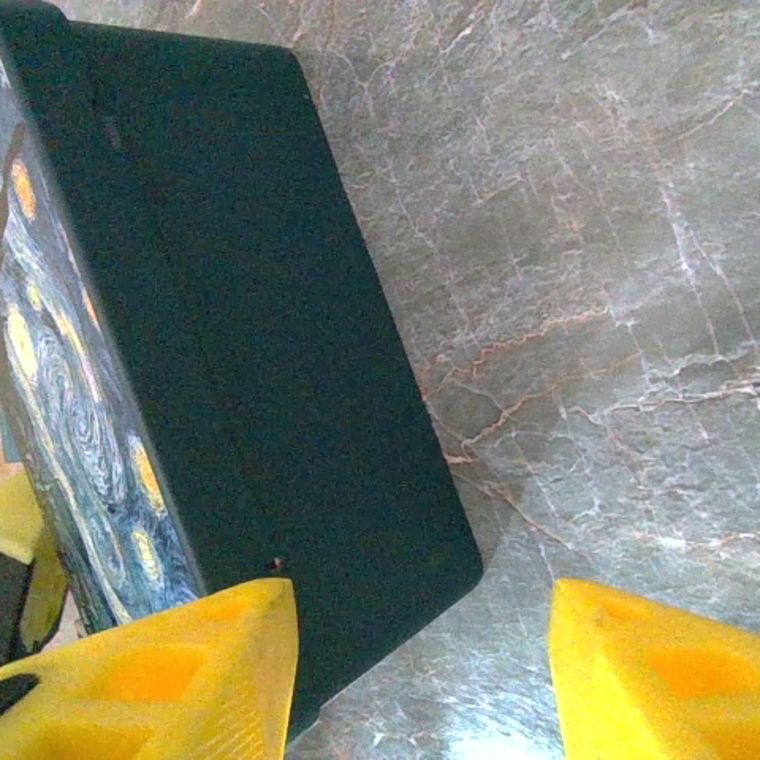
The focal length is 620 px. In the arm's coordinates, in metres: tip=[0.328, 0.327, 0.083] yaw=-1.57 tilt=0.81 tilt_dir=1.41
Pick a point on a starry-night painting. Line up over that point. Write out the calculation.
Starry-night painting: pixel (60, 387)
Going straight down, the gripper lands at: (629, 470)
Offset right in the picture ≈ -0.111 m
Offset up in the picture ≈ 0.011 m
Picture right, in the arm's axes = (cos(yaw), sin(yaw)) = (cos(-1.57), sin(-1.57)) = (0.001, -1.000)
Picture up, in the arm's axes = (-sin(yaw), cos(yaw)) = (1.000, 0.001)
Move = offset right × picture right + offset up × picture up = -0.111 × (0.001, -1.000) + 0.011 × (1.000, 0.001) = (0.011, 0.111) m
New position = tip + move = (0.328, 0.327) + (0.011, 0.111) = (0.339, 0.438) m
Length of the move = √(0.011² + 0.111²) = 0.112 m
Lined up to begin with (within 0.02 m)? 0.112 ≥ 0.02, so no
